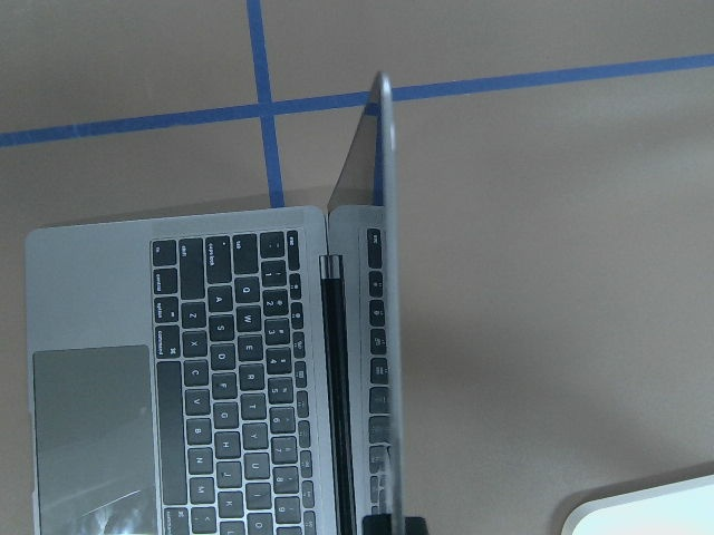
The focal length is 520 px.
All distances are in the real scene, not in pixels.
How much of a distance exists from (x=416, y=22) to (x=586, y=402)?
303 mm

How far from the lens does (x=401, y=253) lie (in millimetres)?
374

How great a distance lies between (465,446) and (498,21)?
1.022 ft

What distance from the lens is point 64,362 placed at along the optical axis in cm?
36.0

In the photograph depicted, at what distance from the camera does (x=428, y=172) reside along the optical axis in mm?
377

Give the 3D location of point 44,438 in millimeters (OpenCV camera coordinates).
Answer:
(-217, 117, 358)

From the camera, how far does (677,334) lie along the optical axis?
0.374 m

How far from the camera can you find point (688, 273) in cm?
37.6

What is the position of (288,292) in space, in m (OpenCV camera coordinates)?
(-0.048, 0.016, 0.366)

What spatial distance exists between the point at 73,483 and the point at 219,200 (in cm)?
22.1

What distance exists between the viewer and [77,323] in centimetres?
36.2

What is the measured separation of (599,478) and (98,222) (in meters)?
0.401

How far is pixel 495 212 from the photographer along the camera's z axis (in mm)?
376

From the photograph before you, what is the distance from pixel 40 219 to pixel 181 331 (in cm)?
13.0

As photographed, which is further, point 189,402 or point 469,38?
point 469,38

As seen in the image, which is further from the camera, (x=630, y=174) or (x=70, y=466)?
(x=630, y=174)

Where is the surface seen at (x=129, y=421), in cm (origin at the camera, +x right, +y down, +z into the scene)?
(-15.7, 10.6, 35.9)

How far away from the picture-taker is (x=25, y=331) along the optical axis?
0.365 m

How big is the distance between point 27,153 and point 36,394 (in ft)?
0.564

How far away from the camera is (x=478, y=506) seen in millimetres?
365
